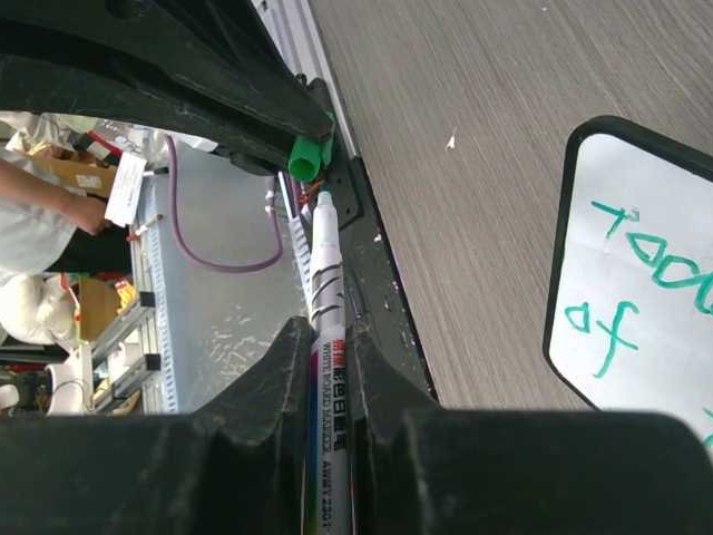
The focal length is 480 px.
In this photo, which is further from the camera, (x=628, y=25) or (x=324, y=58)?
(x=324, y=58)

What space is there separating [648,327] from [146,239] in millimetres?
861

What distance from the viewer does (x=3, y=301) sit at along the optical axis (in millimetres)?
2550

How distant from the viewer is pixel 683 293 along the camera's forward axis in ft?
0.645

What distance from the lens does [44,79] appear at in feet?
0.421

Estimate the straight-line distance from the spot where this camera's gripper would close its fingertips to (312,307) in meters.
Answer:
0.016

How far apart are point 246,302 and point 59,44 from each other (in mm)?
530

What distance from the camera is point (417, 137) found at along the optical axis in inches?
18.84

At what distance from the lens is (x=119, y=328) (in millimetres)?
891

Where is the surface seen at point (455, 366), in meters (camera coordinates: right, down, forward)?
(0.085, 0.085, 0.418)

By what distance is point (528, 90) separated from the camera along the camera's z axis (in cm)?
40.2

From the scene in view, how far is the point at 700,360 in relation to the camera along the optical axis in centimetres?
20.9

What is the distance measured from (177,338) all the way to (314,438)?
71.8 cm

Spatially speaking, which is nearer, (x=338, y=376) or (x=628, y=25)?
(x=338, y=376)

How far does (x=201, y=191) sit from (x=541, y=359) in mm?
603

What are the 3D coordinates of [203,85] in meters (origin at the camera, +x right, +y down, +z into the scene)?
(-0.048, -0.057, 0.149)

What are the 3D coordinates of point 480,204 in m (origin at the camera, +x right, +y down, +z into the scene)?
(0.107, -0.054, 0.420)

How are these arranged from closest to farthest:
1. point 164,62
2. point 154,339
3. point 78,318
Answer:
point 164,62 → point 154,339 → point 78,318

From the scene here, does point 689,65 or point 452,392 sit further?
point 452,392

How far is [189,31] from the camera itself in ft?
0.453

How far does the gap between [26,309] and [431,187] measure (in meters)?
2.868

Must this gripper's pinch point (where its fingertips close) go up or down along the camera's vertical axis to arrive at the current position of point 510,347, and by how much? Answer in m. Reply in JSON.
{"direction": "down", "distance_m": 0.043}

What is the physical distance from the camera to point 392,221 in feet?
1.603

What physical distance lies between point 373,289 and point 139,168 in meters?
0.628

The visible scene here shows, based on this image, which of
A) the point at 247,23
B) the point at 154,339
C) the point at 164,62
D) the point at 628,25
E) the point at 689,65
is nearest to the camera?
the point at 164,62

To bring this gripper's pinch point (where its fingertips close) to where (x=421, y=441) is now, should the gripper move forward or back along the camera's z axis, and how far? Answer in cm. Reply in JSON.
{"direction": "back", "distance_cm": 11.2}

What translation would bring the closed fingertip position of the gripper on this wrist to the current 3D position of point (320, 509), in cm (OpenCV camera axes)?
(0.1, 2.8, -5.5)
